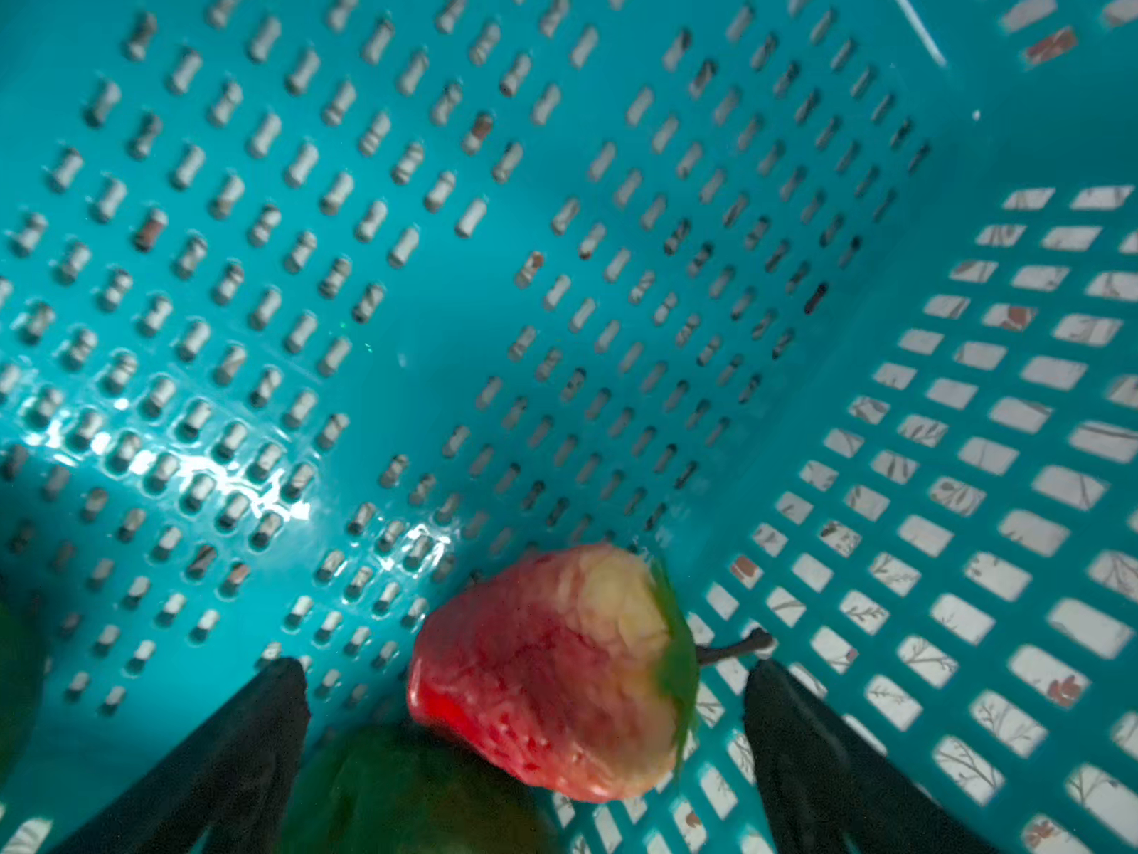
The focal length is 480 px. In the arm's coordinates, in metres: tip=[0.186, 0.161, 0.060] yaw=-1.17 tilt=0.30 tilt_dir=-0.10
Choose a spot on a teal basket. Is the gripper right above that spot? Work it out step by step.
Teal basket: at (336, 300)
Going straight down, the gripper lands at: (509, 617)
Offset right in the image ~ -0.038 m
Offset up in the image ~ 0.071 m
Image right, in the arm's axes = (cos(yaw), sin(yaw)) = (cos(-1.17), sin(-1.17)) = (0.390, -0.921)
Image up, in the arm's axes = (-sin(yaw), cos(yaw)) = (0.921, 0.390)
Move = offset right * image right + offset up * image up = -0.038 * (0.390, -0.921) + 0.071 * (0.921, 0.390) = (0.051, 0.063) m
New position = tip + move = (0.186, 0.161) + (0.051, 0.063) = (0.237, 0.224) m
Distance to move = sqrt(0.051**2 + 0.063**2) = 0.081 m
Lined up (within 0.02 m)? 0.081 >= 0.02, so no
